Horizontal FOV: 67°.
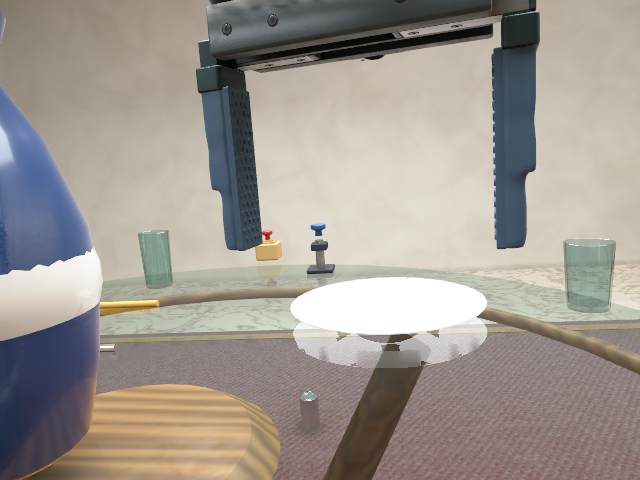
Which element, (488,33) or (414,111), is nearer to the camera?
(488,33)

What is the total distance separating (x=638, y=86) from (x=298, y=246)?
301.3 cm

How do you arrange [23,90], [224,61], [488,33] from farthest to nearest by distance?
[23,90]
[224,61]
[488,33]

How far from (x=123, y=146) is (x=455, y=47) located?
2.97 m

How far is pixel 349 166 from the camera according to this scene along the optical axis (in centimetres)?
414.1

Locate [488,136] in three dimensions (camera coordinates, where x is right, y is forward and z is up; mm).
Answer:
(1385, 3975, 851)

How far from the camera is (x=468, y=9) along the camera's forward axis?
0.17 metres

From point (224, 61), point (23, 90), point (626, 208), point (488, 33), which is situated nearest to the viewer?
point (488, 33)

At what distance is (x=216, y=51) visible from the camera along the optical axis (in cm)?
20.0

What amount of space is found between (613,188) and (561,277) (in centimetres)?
89.1

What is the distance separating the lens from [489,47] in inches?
152.17

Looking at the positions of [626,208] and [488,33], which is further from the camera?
[626,208]

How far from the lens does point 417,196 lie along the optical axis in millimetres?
4118

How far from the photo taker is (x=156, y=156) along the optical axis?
4317 millimetres

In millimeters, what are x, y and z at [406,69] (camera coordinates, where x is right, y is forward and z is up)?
(709, 3962, 1397)

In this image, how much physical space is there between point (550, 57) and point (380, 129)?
143.3 cm

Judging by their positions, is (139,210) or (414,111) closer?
(414,111)

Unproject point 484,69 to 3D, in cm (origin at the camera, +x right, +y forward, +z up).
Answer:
(132.5, 389.6, 137.4)

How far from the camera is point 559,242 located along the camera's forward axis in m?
4.05

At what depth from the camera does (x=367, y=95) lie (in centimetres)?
403.0

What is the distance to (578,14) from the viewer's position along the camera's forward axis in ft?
12.32

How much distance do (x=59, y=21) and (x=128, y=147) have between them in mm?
1218

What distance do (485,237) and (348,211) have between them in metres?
1.19
